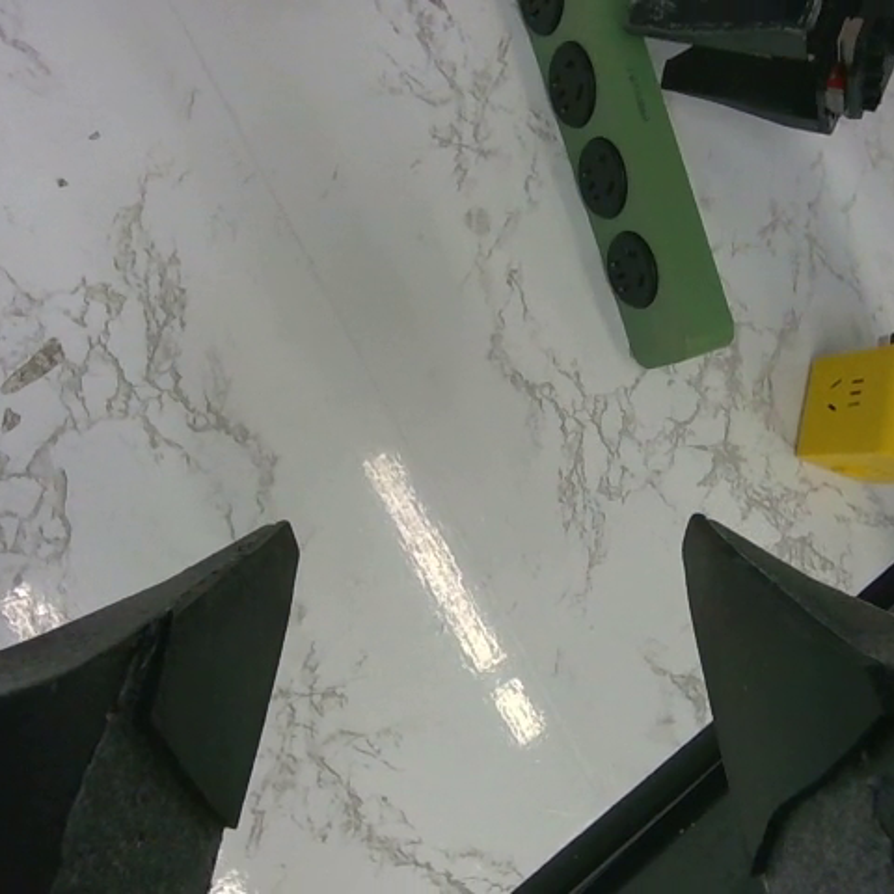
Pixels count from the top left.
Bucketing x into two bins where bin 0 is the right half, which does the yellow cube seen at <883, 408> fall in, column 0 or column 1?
column 0
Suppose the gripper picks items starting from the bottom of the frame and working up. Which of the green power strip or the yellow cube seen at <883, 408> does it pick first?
the yellow cube
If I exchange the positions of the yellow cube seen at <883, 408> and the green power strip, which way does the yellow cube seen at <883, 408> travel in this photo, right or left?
left
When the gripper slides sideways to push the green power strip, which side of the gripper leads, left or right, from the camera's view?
right
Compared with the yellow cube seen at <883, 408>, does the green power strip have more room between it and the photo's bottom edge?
yes
